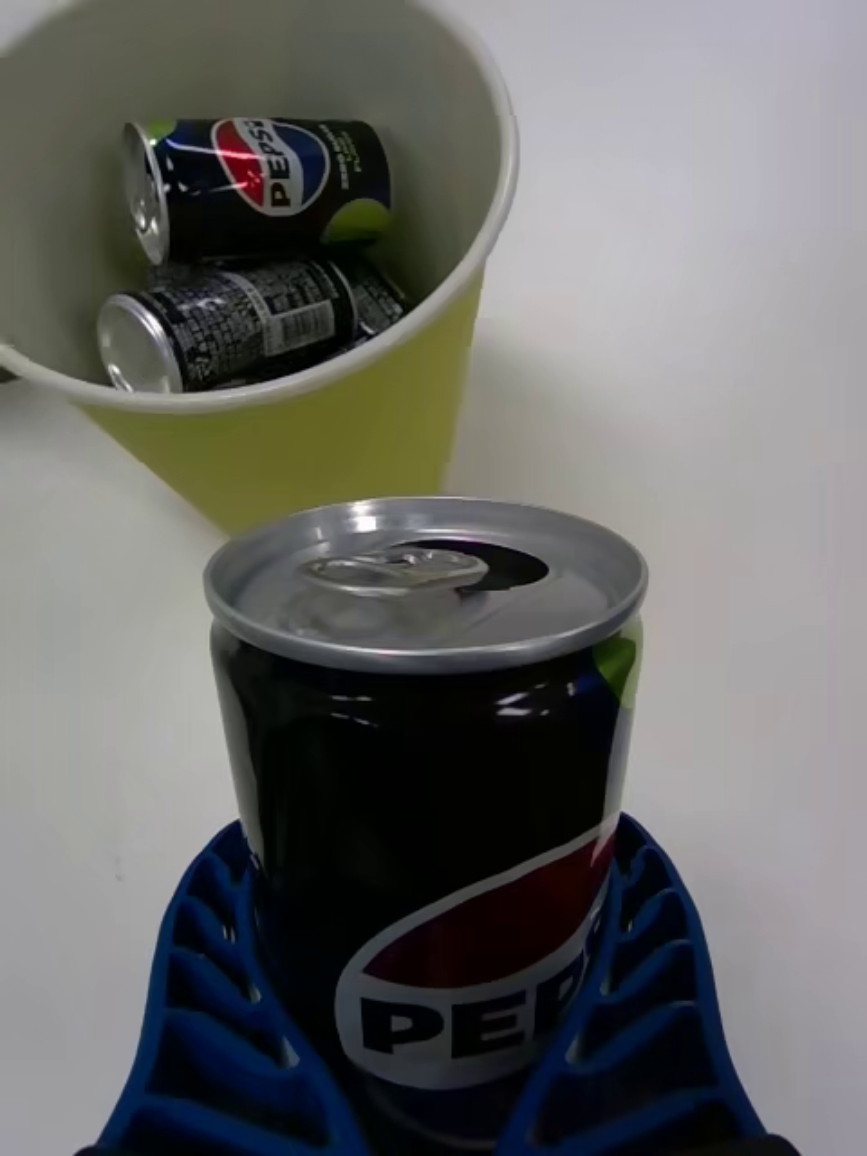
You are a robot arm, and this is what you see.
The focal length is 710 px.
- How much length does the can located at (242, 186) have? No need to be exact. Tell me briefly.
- The longest measurement of the can located at (242, 186) is around 4 in.
